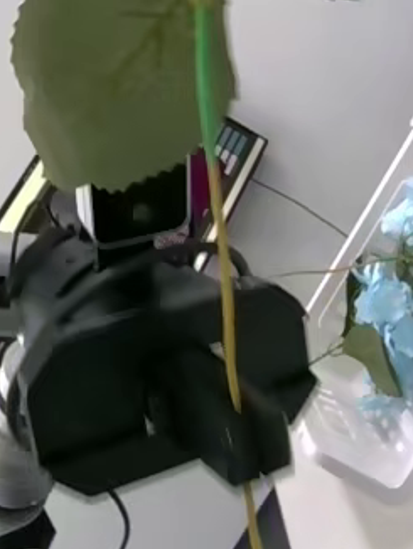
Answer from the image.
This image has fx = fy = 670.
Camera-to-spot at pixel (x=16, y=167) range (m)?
2.24 metres from the camera.
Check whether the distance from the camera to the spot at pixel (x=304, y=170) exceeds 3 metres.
no
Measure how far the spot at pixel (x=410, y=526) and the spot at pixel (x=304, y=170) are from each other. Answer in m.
I'd say 1.78 metres.
